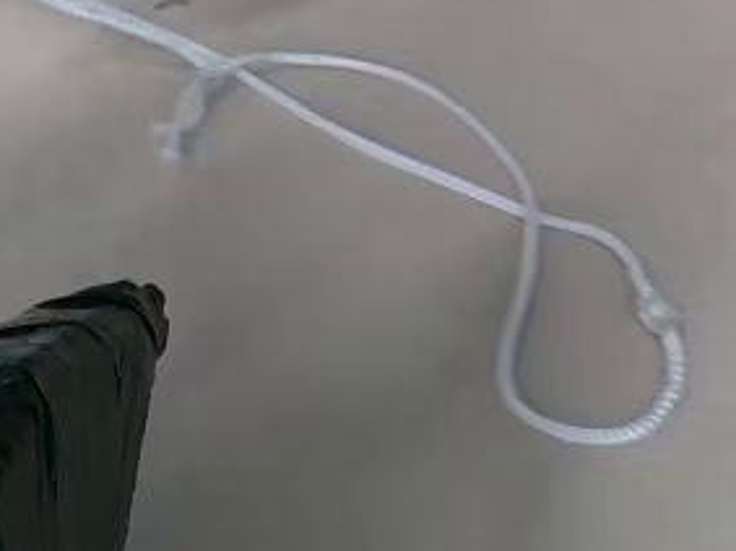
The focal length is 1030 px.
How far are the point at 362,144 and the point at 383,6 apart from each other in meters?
0.045

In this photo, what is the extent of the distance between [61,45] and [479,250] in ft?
0.361

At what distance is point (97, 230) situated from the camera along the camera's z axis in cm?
20.5

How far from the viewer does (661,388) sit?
7.11 inches

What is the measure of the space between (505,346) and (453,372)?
1.1 cm

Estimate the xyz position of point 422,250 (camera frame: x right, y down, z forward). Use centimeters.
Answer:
(1.1, -0.5, 20.0)

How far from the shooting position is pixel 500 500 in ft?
0.551

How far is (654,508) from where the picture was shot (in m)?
0.167

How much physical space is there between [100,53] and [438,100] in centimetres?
7.8

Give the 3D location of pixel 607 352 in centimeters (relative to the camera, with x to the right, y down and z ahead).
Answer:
(4.3, 1.4, 18.6)

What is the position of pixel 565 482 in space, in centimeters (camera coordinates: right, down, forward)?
(3.3, 3.4, 17.0)

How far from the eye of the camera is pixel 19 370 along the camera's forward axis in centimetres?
7.4

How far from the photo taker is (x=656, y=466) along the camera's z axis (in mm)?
172

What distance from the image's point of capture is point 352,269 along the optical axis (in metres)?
0.197

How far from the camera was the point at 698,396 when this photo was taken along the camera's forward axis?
18.0 cm

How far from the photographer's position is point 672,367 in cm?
18.3

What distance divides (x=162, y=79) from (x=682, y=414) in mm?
132
